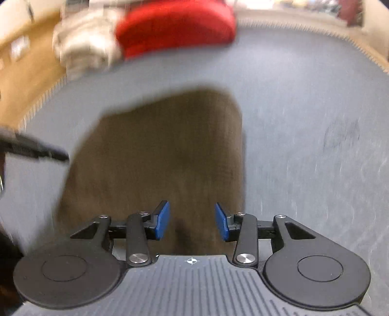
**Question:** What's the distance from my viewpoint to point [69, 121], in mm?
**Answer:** Approximately 572 millimetres.

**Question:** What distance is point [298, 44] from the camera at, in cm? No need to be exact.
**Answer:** It's about 62 centimetres away.

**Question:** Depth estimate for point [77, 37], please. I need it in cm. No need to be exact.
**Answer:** I'd estimate 74 centimetres.

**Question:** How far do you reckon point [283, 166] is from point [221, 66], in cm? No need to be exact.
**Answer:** Best guess: 43 centimetres.

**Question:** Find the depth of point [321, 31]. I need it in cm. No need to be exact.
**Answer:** It's 75 centimetres away.

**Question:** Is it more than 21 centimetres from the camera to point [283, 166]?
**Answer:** Yes.

